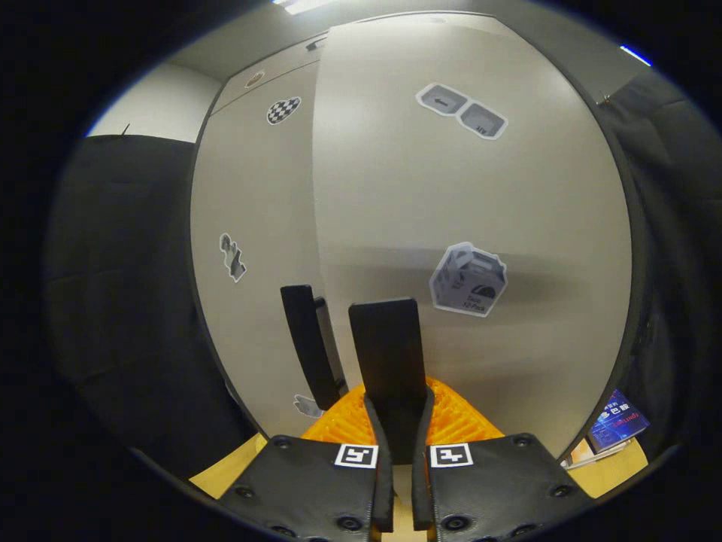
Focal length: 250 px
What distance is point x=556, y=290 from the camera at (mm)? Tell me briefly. In this image, the depth of point x=556, y=290 is roughly 135 millimetres.
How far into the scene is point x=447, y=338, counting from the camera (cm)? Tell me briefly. Point x=447, y=338 is at a depth of 15.7 centimetres.
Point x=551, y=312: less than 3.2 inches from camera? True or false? false
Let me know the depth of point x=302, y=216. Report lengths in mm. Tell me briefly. The distance from the camera to point x=302, y=216 is 217 millimetres.
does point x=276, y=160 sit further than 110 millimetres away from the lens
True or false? true
